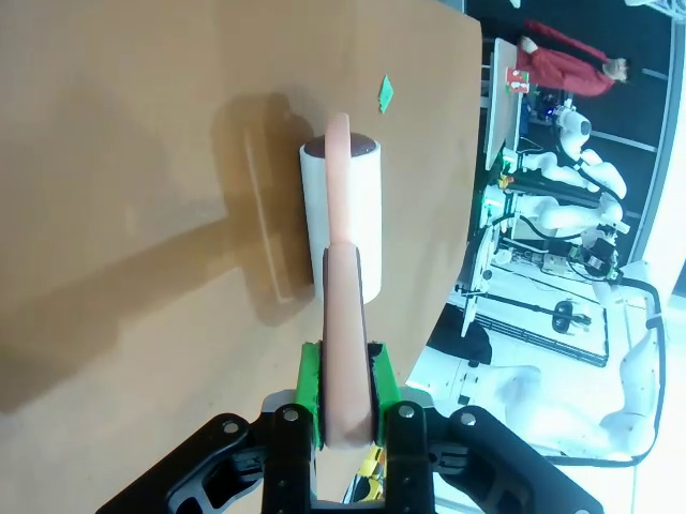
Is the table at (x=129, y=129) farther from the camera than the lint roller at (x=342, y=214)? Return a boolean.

false

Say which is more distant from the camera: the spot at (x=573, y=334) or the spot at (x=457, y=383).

the spot at (x=573, y=334)

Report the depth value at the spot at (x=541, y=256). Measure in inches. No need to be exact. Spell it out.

one hundred eighty-three inches

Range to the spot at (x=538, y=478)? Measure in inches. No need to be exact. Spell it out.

three inches

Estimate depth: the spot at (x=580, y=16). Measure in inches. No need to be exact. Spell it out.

one hundred twenty-one inches

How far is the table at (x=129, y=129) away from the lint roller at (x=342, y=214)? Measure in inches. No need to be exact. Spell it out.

four inches

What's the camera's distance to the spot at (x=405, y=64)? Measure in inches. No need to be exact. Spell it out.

thirteen inches

